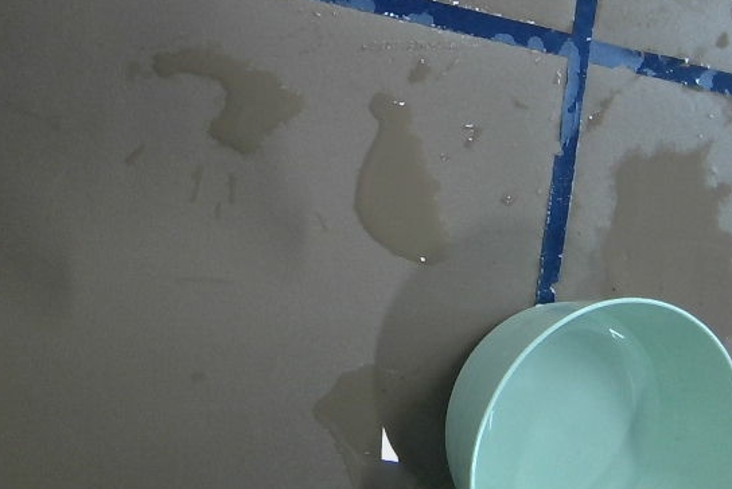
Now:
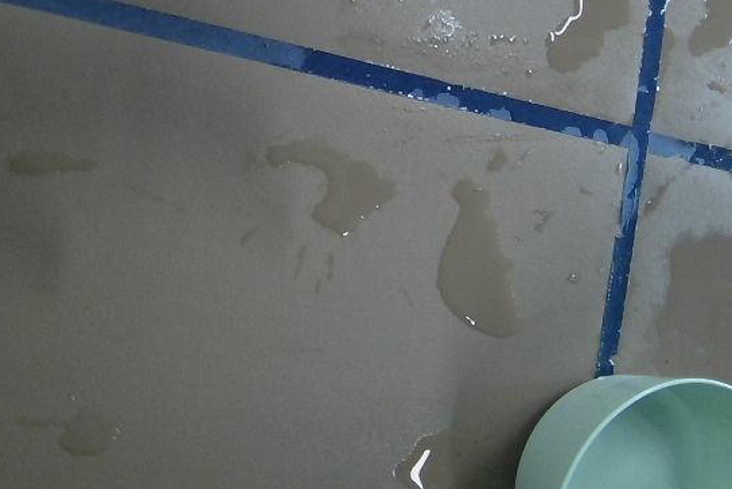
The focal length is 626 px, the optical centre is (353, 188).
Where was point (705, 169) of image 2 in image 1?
[654, 81]
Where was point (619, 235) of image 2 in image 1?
[559, 152]
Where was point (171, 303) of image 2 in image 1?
[49, 230]
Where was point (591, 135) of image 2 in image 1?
[525, 43]
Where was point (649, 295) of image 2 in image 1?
[593, 218]
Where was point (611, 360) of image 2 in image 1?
[552, 288]
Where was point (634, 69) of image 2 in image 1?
out of view
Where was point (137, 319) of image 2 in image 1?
[11, 248]
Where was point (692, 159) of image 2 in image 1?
[639, 70]
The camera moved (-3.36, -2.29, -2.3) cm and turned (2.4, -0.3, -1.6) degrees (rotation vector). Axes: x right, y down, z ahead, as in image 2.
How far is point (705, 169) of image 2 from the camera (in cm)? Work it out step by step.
Match in image 1: (654, 81)
Lens distortion: small
Corrected for the turn = (654, 81) rotated by (-2.4, 0.3, 1.6) degrees = (659, 116)
Disparity in y = 116 - 169 = -53 px
Pixels from centre = 116 - 188 = -72 px
Depth = (focal length * move down - pixels from centre * move ahead) / disparity = (626 * (-2.29) - (-72) * (-2.3)) / (-53) = (-1433.54 - 165.6) / (-53) = -1599.14 / (-53) = 30.2 cm
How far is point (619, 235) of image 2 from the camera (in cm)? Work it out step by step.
Match in image 1: (559, 152)
Lens distortion: small
Corrected for the turn = (559, 152) rotated by (-2.4, 0.3, 1.6) degrees = (563, 184)
Disparity in x = 563 - 619 = -56 px
Pixels from centre = 563 - 353 = 210 px
Depth = (focal length * move right - pixels from centre * move ahead) / disparity = (626 * (-3.36) - 210 * (-2.3)) / (-56) = (-2103.36 - (-483)) / (-56) = -1620.36 / (-56) = 28.9 cm
